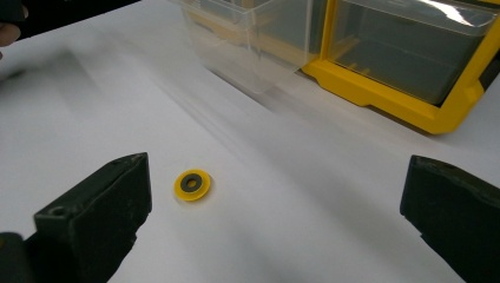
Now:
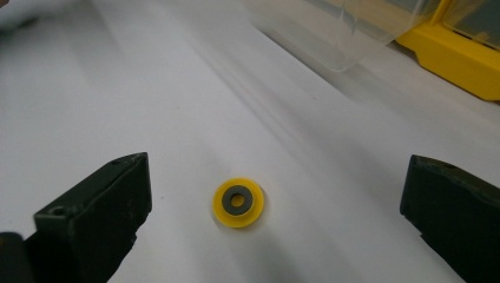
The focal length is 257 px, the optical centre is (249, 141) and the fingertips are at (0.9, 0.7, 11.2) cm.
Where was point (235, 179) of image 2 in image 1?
[191, 170]
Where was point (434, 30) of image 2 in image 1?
[323, 63]
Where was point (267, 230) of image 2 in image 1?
[214, 202]
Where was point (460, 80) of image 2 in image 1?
[344, 95]
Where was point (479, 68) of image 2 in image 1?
[352, 86]
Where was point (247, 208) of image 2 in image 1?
[197, 187]
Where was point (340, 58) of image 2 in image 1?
[258, 82]
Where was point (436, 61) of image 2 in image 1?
[329, 83]
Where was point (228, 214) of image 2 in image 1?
[184, 192]
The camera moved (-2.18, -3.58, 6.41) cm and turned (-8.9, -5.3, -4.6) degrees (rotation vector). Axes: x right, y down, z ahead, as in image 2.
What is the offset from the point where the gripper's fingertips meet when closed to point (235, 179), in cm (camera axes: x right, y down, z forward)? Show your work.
In image 1: (191, 170)
Lens distortion: small
Corrected for the turn = (191, 170) rotated by (8.9, 5.3, 4.6) degrees = (215, 126)
Parallax in y = 126 - 179 = -53 px
Pixels from centre = 126 - 141 = -15 px
Depth = (focal length × move down - pixels from centre × move ahead) / parallax = (257 × (-3.58) - (-15) × 6.41) / (-53) = (-920.06 - (-96.15)) / (-53) = -823.91 / (-53) = 15.5 cm
Right of the camera = (x - centre x) × depth / focal length = (235 - 249) × 15.5 / 257 = -0.8 cm
Down from the camera = (y - centre y) × depth / focal length = (179 - 141) × 15.5 / 257 = 2.3 cm
Offset = (right, down, depth) - fingertips = (-0.8, 2.3, 15.5) - (0.9, 0.7, 11.2) = (-1.7, 1.6, 4.3) cm
Is that point where the fingertips would close? no
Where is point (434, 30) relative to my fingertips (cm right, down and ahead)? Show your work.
In image 1: (323, 63)
Lens distortion: small
Corrected for the turn = (323, 63) rotated by (8.9, 5.3, 4.6) degrees = (364, 21)
Parallax in x = 364 - 434 = -70 px
Pixels from centre = 364 - 249 = 115 px
Depth = (focal length × move right - pixels from centre × move ahead) / parallax = (257 × (-2.18) - 115 × 6.41) / (-70) = (-560.26 - 737.15) / (-70) = -1297.41 / (-70) = 18.5 cm
Right of the camera = (x - centre x) × depth / focal length = (434 - 249) × 18.5 / 257 = 13.3 cm
Down from the camera = (y - centre y) × depth / focal length = (30 - 141) × 18.5 / 257 = -8.0 cm
Offset = (right, down, depth) - fingertips = (13.3, -8.0, 18.5) - (0.9, 0.7, 11.2) = (12.4, -8.7, 7.3) cm
Is that point where the fingertips would close? no
